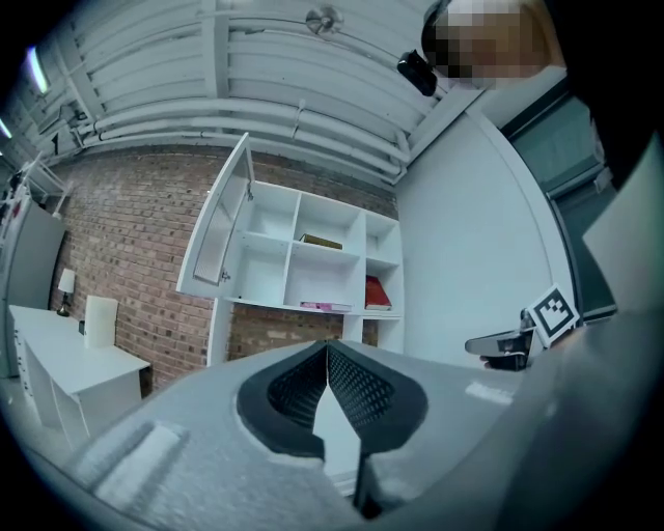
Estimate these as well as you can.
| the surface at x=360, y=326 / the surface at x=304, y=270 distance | 0.481 m |
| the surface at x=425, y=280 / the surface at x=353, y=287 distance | 0.656 m |
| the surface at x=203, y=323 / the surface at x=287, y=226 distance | 0.823 m |
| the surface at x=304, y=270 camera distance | 0.995 m |
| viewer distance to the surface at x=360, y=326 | 0.768 m |
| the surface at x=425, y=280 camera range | 1.111 m |
